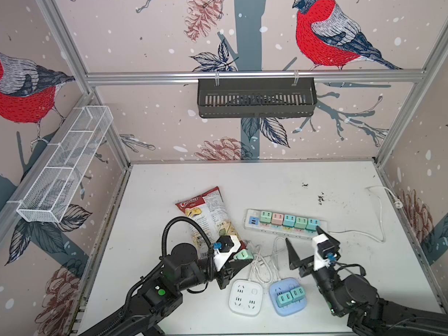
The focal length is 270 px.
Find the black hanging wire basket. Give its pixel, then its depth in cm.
(218, 98), 95.6 cm
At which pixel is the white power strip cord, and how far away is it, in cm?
(399, 204), 110.4 cm
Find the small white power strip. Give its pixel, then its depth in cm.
(274, 185), 113.3 cm
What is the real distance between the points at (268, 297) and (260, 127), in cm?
67.9
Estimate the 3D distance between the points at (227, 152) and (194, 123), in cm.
21.0
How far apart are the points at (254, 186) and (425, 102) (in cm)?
70.7
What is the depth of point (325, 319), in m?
0.818
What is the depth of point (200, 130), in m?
1.148
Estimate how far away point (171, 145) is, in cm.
122.0
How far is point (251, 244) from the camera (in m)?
0.942
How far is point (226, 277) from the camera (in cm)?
63.5
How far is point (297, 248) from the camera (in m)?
0.955
